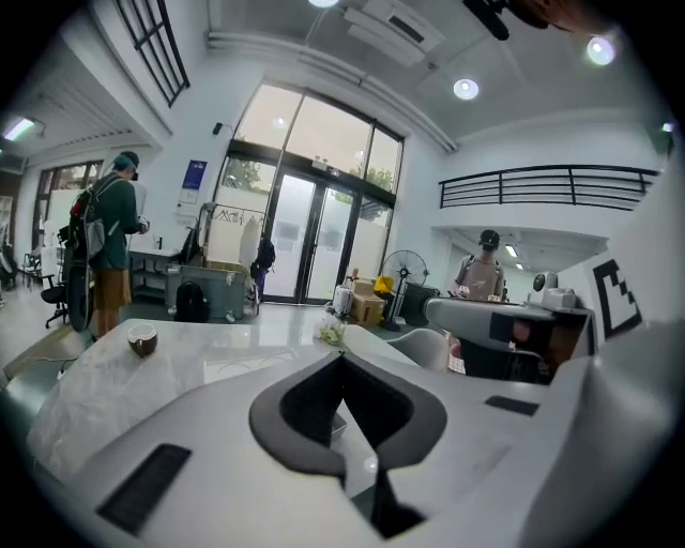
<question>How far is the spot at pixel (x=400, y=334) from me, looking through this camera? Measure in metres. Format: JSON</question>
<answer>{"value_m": 2.7}</answer>
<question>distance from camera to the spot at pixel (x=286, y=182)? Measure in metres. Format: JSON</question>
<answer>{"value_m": 2.5}</answer>
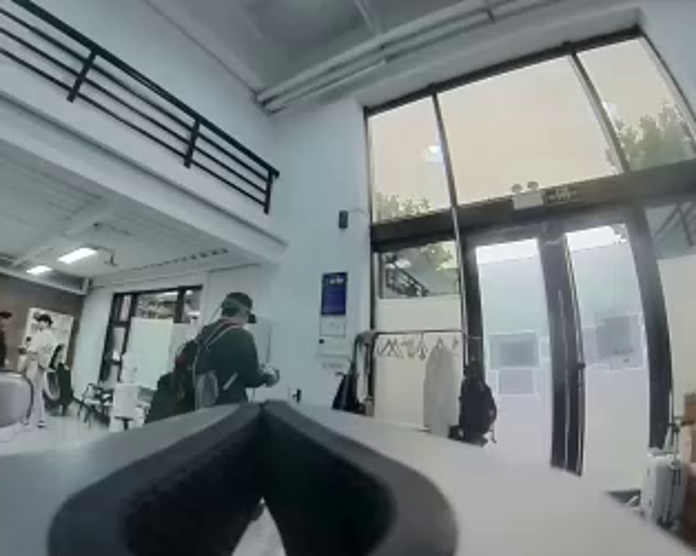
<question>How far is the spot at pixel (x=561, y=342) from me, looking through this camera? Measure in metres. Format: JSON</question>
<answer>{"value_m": 2.8}</answer>
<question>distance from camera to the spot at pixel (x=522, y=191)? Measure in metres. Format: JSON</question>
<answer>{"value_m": 3.2}</answer>
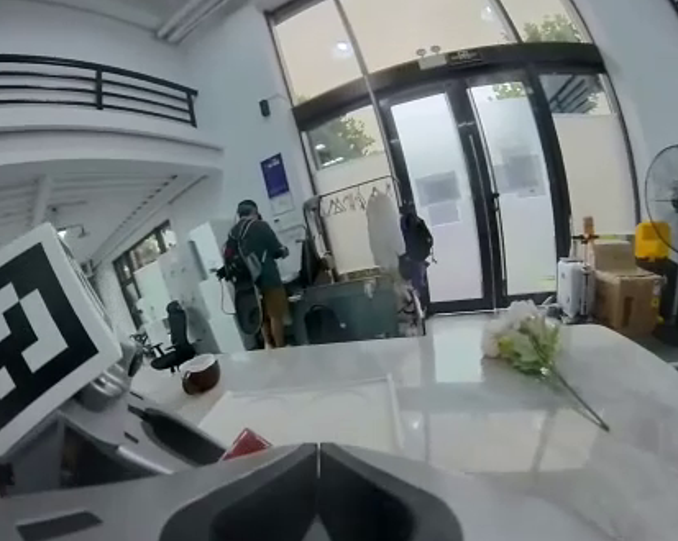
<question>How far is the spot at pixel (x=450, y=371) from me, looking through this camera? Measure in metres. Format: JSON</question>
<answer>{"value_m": 0.4}</answer>
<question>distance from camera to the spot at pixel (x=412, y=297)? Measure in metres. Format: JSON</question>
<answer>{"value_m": 2.3}</answer>
